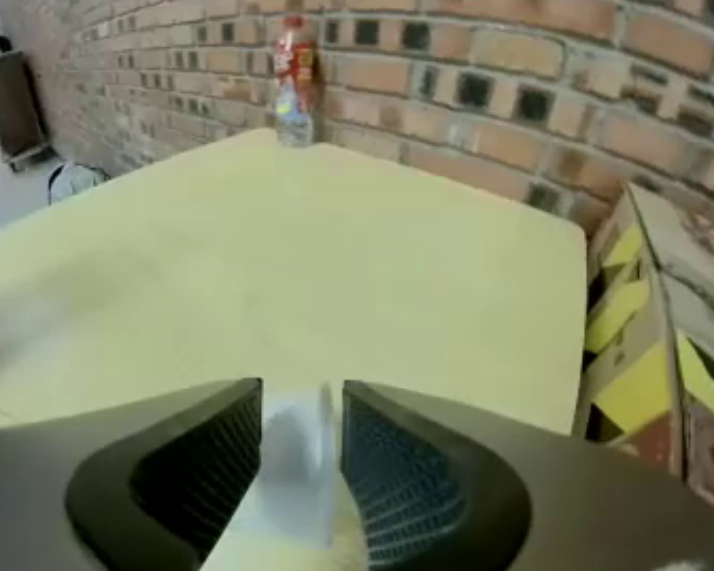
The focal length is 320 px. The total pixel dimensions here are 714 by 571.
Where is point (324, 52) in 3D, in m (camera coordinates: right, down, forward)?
(-0.043, -0.367, 0.423)

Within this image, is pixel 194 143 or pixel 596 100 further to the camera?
pixel 194 143

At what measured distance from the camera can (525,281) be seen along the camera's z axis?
0.988ft

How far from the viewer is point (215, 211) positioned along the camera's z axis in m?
0.339

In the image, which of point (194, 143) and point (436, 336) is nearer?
point (436, 336)

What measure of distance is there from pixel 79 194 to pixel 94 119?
1.277 meters

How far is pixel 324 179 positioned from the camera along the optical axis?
0.421 metres

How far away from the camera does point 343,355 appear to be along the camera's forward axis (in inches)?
8.91

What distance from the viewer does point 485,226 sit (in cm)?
36.6

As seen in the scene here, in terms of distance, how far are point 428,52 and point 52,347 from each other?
0.520m

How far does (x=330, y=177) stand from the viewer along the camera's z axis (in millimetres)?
425

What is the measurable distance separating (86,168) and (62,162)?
1387 mm

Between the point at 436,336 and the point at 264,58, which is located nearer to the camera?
the point at 436,336

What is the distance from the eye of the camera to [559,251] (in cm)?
34.2

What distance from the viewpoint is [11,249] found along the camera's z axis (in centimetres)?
24.4

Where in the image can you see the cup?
(315, 427)

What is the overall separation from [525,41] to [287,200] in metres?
0.345

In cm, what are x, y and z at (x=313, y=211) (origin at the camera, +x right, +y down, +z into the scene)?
(-4.9, -8.5, 35.8)
